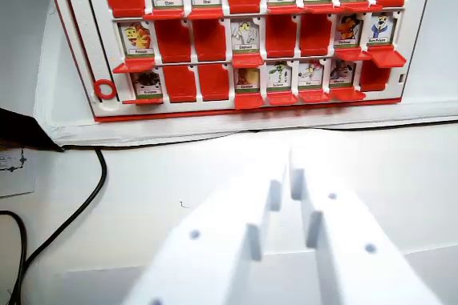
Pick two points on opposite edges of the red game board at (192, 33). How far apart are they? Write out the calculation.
Physical size ≈ 31.4 cm
Edges: (66, 33), (416, 33)
Size in pixels = 416 - 66 = 350 px
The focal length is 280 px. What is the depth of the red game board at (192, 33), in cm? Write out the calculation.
Depth = focal length · physical size / size in pixels = 280 · 31.4 / 350 = 25.1 cm
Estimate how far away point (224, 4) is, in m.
0.238
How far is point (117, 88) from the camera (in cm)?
26.5
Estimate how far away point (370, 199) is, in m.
0.283
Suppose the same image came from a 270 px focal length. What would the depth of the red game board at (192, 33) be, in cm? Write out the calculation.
Depth = focal length · physical size / size in pixels = 270 · 31.4 / 350 = 24.2 cm
